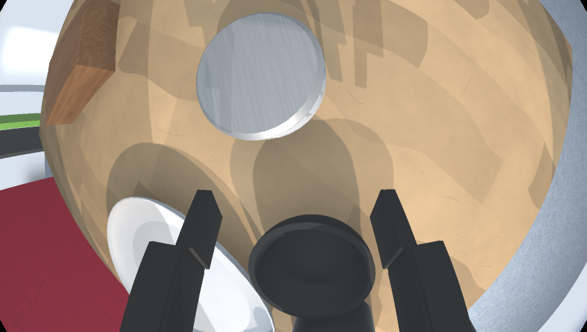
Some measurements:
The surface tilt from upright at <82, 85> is 0°.
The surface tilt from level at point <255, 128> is 0°.
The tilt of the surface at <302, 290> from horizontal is 64°.
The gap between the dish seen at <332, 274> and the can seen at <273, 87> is 5 centimeters.
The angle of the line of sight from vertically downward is 14°.
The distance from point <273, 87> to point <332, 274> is 15 centimeters.
